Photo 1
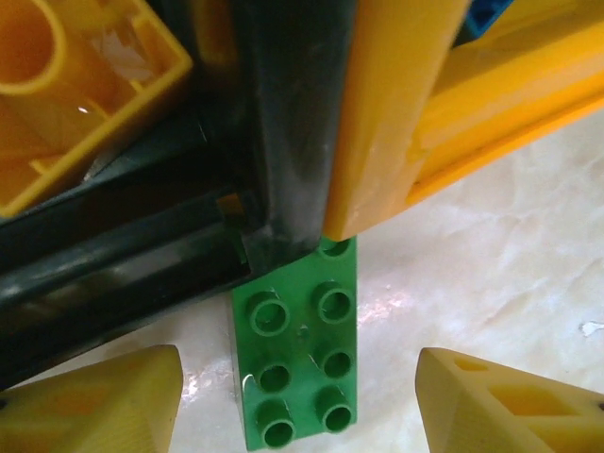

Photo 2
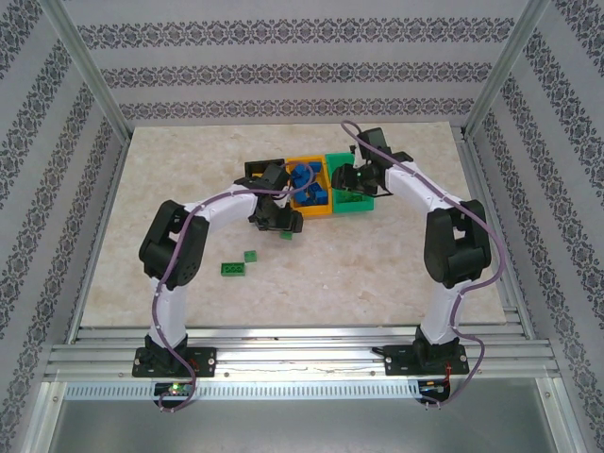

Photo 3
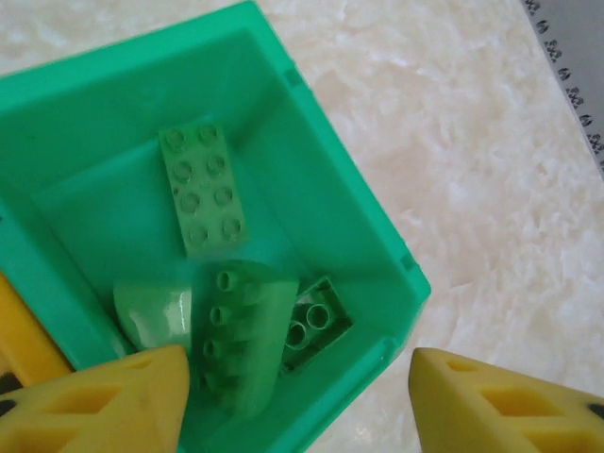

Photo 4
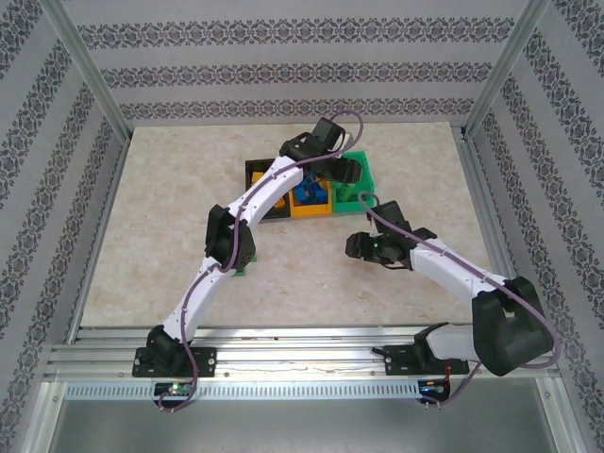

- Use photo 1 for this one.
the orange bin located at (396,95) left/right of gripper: Right.
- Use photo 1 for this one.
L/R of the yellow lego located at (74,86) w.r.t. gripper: Left.
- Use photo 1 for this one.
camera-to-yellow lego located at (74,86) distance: 4.7 cm.
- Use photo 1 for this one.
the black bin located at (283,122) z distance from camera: 3.6 cm.
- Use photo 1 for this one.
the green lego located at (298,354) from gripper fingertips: 0.4 cm.
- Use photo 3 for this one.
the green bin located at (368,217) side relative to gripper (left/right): Right.
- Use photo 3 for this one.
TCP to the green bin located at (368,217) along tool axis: 7.1 cm.
